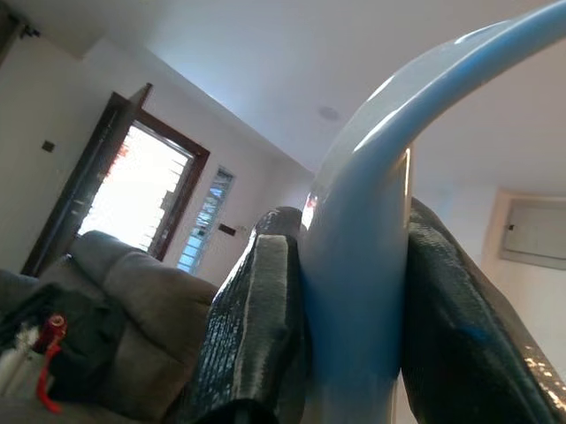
pixel (91, 353) z-depth (cm): 90
the handle at (371, 266) distance to camera (cm): 6
pixel (84, 381) to pixel (370, 176) depth separation (cm): 79
pixel (31, 333) depth from viewpoint (cm): 94
